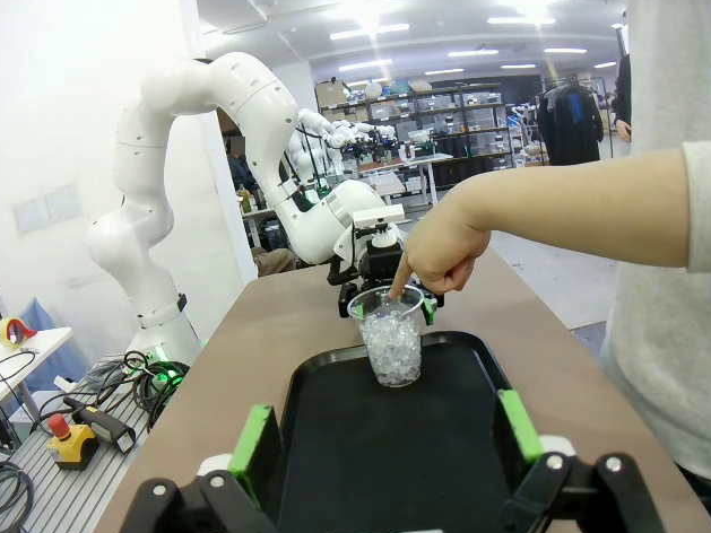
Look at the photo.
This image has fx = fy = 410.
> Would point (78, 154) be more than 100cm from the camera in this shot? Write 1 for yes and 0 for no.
1
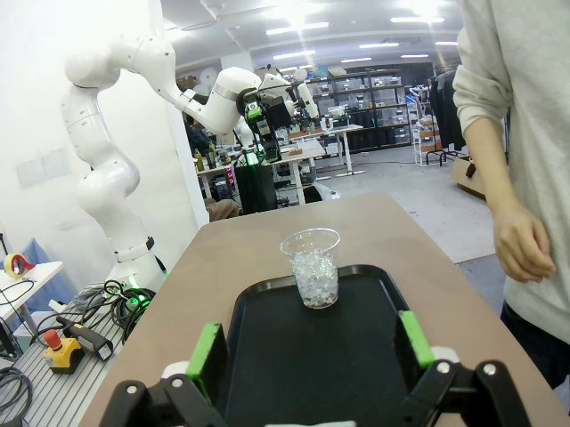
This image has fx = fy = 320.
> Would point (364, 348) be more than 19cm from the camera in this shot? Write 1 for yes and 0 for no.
1
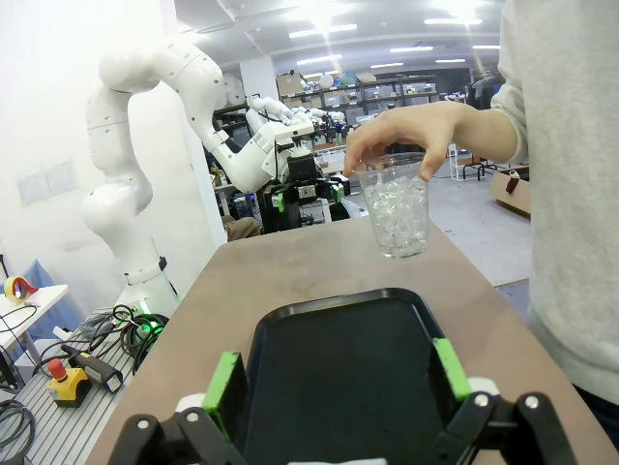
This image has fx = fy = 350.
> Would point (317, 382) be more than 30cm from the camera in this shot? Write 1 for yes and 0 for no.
1
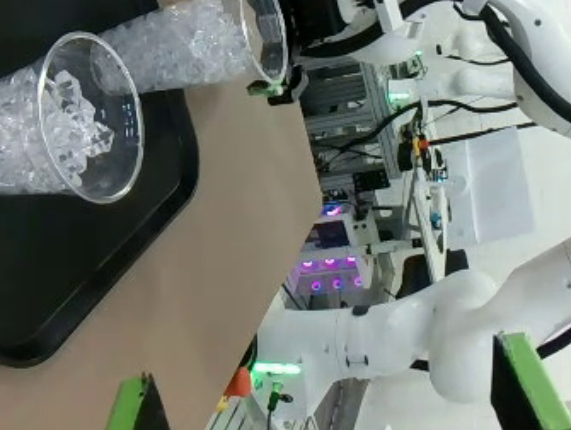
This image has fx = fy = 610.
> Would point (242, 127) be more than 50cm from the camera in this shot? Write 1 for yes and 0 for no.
1
